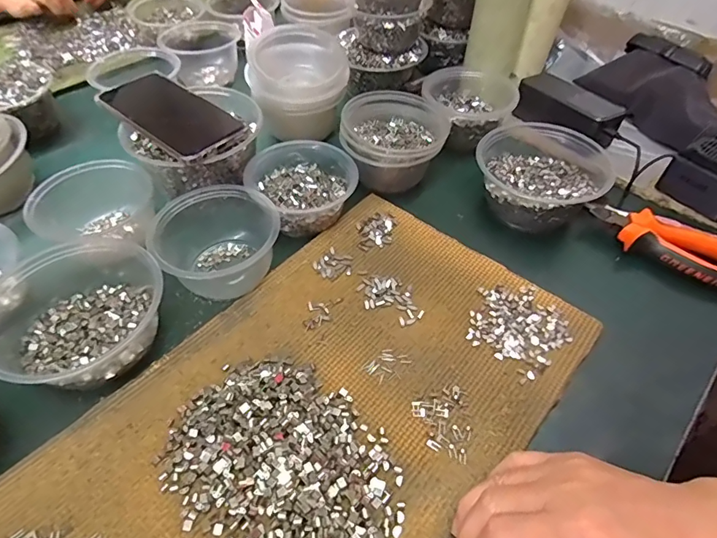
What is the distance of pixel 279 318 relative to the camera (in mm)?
403

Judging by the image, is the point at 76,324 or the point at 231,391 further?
the point at 76,324

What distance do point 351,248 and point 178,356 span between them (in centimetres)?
19.1

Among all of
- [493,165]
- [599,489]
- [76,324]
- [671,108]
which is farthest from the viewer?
[671,108]

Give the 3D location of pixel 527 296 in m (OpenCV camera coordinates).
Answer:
(0.156, 0.026, 0.416)

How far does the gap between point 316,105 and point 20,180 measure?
352mm

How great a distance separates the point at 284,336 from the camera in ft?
1.282

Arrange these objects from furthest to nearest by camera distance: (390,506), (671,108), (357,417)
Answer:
(671,108) > (357,417) > (390,506)

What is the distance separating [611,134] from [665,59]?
0.152 metres

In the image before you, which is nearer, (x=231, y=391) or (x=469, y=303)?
(x=231, y=391)

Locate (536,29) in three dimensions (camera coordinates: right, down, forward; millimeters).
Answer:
(234, -314, 598)

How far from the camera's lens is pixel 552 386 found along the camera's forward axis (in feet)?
1.181

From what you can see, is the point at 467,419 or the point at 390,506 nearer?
the point at 390,506

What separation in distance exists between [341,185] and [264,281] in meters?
0.139

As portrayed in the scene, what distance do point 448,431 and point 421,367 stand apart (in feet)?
0.186

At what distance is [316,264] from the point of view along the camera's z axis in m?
0.443

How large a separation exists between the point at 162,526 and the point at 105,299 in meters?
0.202

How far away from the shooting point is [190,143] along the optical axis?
2.126 feet

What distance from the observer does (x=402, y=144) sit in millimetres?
496

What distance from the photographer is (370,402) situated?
35.1 centimetres

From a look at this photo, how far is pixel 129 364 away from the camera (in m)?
0.359

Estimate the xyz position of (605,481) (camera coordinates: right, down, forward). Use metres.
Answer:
(0.133, 0.115, 0.243)

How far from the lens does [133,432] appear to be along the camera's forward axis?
0.336 meters
